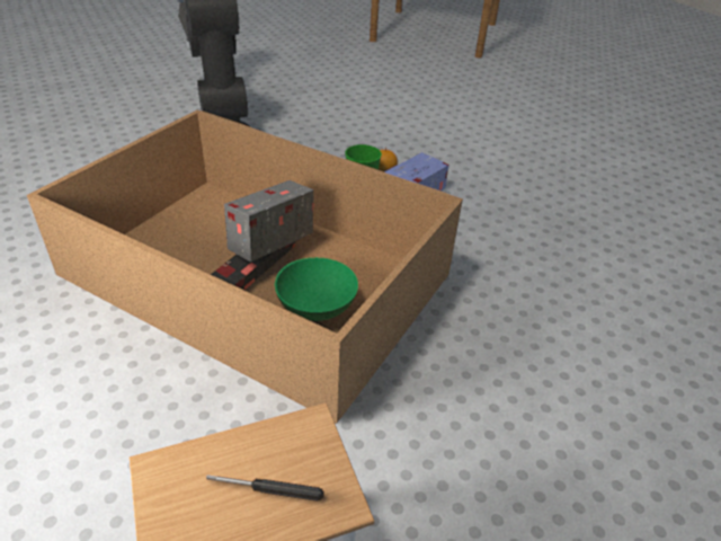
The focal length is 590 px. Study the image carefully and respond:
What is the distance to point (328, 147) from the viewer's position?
1.484 metres

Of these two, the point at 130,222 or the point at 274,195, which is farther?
the point at 130,222

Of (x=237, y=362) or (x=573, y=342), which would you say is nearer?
(x=237, y=362)

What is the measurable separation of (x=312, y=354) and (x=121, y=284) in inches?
14.90

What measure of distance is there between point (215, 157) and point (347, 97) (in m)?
0.596

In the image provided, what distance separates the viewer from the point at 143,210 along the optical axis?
1183mm

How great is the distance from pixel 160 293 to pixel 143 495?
1.321 feet

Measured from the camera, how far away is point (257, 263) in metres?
1.049

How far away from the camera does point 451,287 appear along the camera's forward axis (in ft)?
3.572

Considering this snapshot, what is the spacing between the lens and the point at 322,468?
0.589m

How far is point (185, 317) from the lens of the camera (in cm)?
90.5

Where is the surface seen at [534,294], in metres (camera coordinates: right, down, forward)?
(0.321, 0.045, 1.085)

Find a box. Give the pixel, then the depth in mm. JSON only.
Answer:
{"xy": [268, 220], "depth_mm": 1017}

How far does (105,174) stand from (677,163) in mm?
1348

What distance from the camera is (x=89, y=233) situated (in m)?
0.918

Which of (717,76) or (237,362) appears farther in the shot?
(717,76)

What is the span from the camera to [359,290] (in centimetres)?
106.7

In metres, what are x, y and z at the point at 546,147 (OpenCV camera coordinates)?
(0.488, -0.323, 1.540)

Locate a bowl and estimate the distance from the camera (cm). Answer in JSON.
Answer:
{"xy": [316, 287], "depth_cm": 105.7}

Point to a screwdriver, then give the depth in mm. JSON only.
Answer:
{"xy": [276, 487], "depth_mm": 558}
